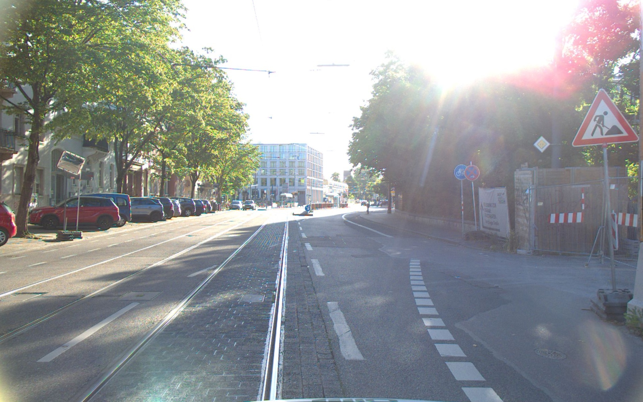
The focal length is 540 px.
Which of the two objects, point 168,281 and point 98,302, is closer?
point 98,302

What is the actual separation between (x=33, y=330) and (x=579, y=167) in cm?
1747

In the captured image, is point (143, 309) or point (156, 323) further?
point (143, 309)

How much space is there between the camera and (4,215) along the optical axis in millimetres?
17978

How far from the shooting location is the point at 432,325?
679 cm

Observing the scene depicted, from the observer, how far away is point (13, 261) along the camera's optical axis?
555 inches

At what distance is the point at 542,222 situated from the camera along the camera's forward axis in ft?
54.3

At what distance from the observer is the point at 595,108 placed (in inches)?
295

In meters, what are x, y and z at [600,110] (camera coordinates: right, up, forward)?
(3.78, 1.15, 7.46)

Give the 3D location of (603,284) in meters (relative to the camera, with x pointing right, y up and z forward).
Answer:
(5.20, -1.56, 10.13)

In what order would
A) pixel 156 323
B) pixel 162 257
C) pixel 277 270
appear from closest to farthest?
pixel 156 323 → pixel 277 270 → pixel 162 257

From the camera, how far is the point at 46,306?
765cm

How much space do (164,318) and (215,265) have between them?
226 inches

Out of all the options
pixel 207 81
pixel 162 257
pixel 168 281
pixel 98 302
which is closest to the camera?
pixel 98 302

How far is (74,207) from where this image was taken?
88.0ft

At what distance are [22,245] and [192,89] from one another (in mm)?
17442

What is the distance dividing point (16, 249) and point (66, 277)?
26.8 ft

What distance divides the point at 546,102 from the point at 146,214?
89.7 feet

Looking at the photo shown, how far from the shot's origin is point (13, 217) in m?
18.3

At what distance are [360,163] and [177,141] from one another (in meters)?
25.3

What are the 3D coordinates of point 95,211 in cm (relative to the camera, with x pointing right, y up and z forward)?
(-1168, -67, 2731)

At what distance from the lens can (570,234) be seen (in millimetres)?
16439

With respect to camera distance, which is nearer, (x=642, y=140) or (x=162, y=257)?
(x=642, y=140)
